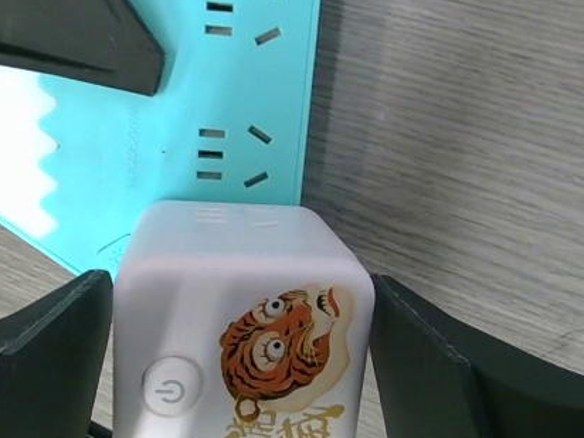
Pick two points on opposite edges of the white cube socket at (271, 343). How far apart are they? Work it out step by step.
Actual span ≈ 5.5 cm
Opposite edges: (114, 343), (367, 343)
Apparent span = 367 - 114 = 253 px
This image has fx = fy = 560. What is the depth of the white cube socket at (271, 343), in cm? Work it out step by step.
Depth = focal length * actual span / apparent span = 560 * 5.5 / 253 = 12.2 cm
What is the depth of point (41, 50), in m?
0.14
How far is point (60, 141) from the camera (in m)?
0.16
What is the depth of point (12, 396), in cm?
8.8
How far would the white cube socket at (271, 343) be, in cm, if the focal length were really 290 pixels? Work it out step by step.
Depth = focal length * actual span / apparent span = 290 * 5.5 / 253 = 6.3 cm
